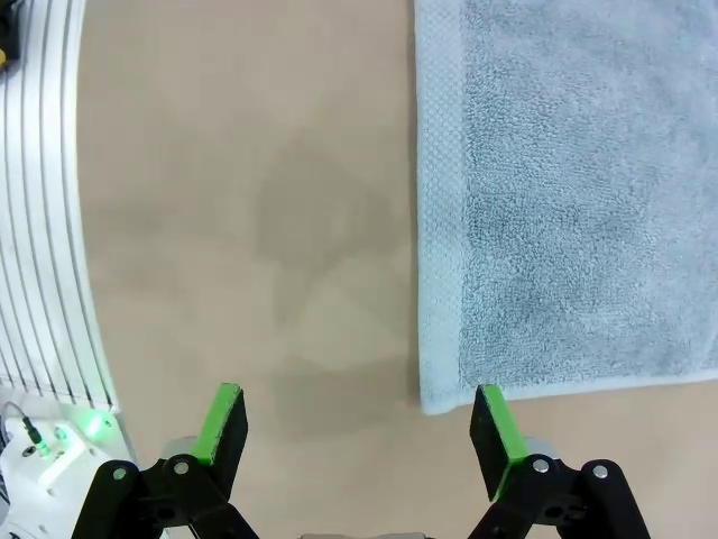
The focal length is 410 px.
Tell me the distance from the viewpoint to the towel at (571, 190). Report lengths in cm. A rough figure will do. Roughly 14 cm.
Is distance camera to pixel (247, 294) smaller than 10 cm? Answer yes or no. no
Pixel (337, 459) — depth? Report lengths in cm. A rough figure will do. Around 19 cm.
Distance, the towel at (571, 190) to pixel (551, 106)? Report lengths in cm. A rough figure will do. It's about 3 cm.
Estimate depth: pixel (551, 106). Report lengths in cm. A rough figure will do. Roughly 13 cm from the viewpoint.
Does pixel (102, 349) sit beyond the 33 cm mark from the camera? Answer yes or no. no
